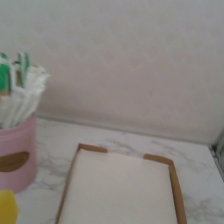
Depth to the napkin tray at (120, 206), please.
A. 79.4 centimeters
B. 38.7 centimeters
B. 38.7 centimeters
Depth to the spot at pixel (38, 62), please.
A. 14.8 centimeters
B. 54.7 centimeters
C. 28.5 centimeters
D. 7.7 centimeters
B. 54.7 centimeters
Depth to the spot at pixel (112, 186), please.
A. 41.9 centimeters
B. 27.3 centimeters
A. 41.9 centimeters
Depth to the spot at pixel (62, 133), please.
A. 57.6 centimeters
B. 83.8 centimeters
A. 57.6 centimeters
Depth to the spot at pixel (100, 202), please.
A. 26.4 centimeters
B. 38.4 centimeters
B. 38.4 centimeters
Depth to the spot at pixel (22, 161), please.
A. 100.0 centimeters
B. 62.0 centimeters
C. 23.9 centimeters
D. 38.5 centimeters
D. 38.5 centimeters
